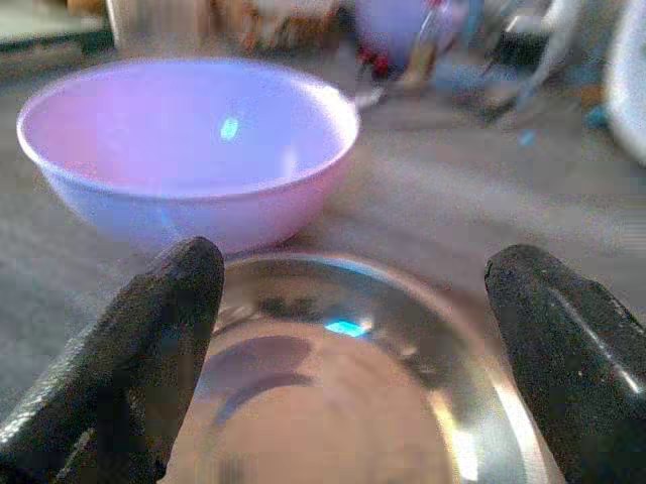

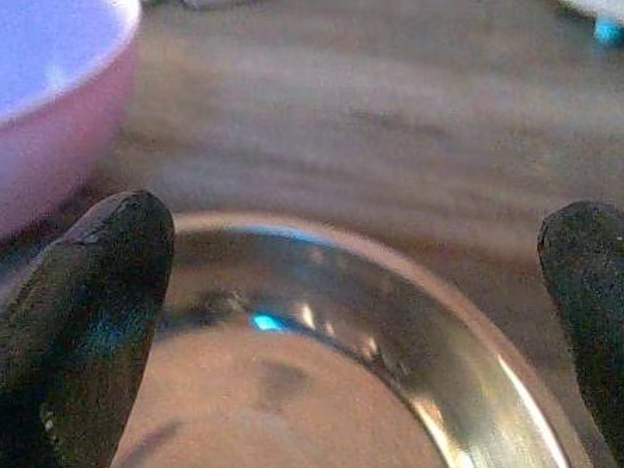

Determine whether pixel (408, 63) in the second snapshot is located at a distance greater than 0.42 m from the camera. no
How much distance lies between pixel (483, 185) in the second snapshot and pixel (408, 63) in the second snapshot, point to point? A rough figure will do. 0.10 m
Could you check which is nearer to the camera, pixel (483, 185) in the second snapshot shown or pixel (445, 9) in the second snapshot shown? pixel (483, 185) in the second snapshot shown
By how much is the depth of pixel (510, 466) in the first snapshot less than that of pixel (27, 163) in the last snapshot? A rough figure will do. 0.02 m
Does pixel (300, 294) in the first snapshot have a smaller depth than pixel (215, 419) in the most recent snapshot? no
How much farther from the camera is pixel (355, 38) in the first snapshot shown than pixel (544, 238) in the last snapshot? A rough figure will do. 0.35 m
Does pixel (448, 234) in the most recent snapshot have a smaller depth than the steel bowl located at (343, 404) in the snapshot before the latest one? no
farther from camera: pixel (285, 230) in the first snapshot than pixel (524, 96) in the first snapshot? no
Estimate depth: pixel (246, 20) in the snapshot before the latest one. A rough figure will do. 0.43 m
